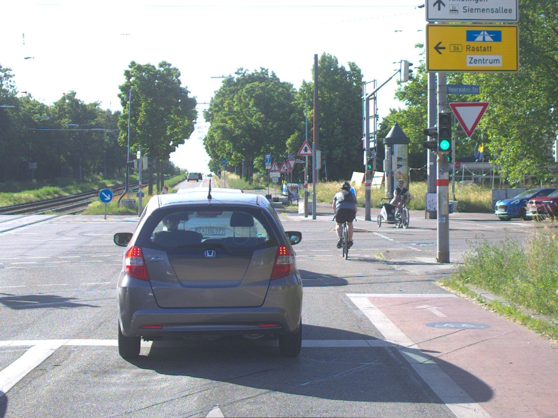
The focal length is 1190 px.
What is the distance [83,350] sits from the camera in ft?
38.1

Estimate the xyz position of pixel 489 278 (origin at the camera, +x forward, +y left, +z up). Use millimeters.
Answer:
(17611, -3099, -1025)

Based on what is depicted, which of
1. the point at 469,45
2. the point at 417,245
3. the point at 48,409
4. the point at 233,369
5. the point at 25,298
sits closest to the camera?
the point at 48,409

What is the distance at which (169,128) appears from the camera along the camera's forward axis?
249 ft

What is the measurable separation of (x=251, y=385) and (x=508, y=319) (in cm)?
596

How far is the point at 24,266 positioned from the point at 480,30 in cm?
1051

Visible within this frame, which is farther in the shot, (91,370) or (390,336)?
(390,336)

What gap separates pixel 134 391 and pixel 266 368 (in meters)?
1.25

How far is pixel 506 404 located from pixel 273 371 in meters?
2.26

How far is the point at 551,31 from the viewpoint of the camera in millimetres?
75466

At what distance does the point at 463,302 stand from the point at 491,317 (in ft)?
6.29

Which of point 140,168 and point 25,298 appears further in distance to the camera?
point 140,168

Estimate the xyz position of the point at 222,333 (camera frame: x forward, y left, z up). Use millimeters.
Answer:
(10142, 477, -1051)

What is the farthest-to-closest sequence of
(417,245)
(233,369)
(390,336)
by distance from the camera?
(417,245), (390,336), (233,369)

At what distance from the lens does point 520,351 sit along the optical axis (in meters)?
11.7

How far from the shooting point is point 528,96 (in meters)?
76.5

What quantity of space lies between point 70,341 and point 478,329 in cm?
459

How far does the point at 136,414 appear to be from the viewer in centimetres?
844

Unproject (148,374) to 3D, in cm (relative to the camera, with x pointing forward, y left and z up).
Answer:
(1036, 113, -143)

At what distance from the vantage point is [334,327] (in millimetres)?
13563

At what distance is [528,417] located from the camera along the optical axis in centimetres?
835

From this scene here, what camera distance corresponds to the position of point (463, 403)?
350 inches

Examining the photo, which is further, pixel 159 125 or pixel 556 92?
pixel 159 125
